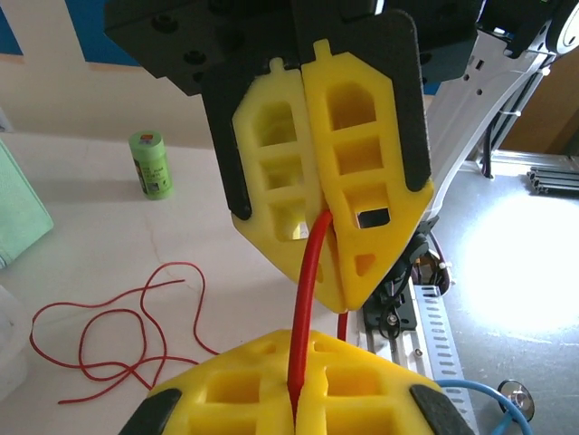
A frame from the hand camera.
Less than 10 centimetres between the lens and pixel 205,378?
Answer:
Yes
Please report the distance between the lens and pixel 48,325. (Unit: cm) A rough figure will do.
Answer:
About 44 centimetres
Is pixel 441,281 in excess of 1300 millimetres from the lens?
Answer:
No
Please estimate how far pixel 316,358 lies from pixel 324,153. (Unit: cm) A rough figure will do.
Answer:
About 5 centimetres
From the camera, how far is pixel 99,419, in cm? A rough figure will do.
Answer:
About 38 centimetres
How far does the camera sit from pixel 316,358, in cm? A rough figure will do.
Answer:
About 8 centimetres
